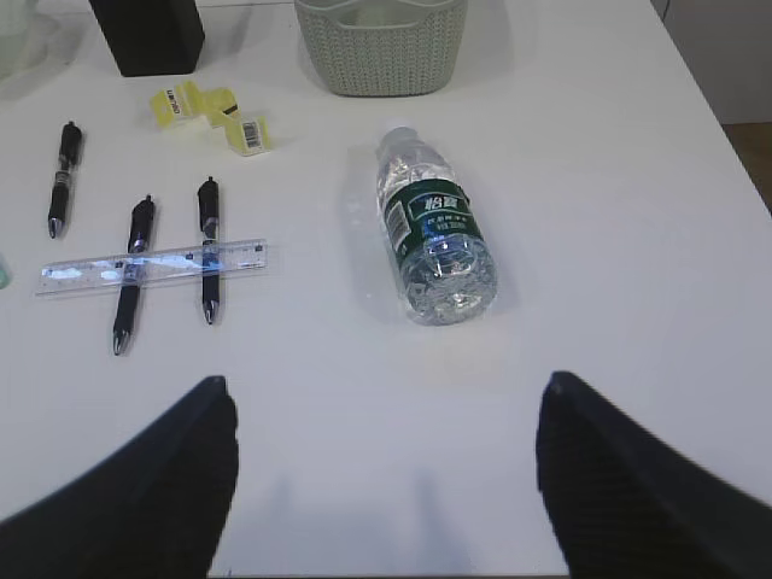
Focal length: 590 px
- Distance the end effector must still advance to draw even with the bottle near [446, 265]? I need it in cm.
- Approximately 22.3 centimeters.
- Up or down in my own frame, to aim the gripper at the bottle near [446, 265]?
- For pointing at the bottle near [446, 265], the required vertical shift in the gripper's own frame is down.
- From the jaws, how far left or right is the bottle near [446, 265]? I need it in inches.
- 1.7 inches right to line up with the bottle near [446, 265].
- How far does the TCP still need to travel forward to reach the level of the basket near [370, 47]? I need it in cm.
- The basket near [370, 47]: 43.5 centimeters.
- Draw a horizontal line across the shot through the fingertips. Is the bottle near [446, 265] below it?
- No.
